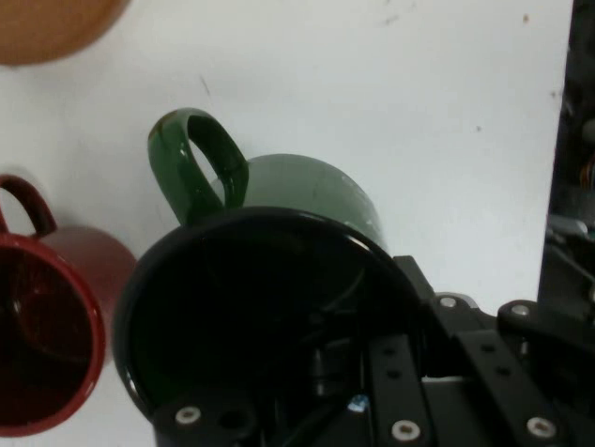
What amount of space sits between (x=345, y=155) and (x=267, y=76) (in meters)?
0.065

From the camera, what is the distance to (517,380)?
0.350 feet

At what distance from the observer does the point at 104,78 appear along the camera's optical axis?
33.7 centimetres

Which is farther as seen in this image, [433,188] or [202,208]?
[433,188]

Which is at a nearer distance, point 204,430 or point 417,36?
point 204,430

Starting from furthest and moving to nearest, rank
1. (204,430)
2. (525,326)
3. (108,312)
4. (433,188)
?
(433,188), (108,312), (525,326), (204,430)

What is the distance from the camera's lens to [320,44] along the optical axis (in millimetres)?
330

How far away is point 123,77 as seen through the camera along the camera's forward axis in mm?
336

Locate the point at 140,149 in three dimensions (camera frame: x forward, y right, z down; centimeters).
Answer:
(33.8, -9.3, -4.4)

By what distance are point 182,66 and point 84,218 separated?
0.108 metres

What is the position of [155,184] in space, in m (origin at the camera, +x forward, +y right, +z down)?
(0.339, -0.085, -0.023)

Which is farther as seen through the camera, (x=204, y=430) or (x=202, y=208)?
(x=202, y=208)

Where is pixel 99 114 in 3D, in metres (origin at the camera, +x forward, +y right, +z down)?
(0.338, -0.117, -0.065)

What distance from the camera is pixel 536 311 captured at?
14.7cm

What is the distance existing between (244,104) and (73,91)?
0.101 metres

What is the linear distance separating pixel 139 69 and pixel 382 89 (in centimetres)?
14.3

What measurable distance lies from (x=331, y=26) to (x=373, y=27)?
0.024 m

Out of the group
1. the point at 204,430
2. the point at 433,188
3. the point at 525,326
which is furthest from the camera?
the point at 433,188

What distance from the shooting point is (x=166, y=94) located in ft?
1.101

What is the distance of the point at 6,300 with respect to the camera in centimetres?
34.0

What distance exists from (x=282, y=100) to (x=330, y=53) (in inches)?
1.52

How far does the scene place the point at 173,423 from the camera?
110 millimetres

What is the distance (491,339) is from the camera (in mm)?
123
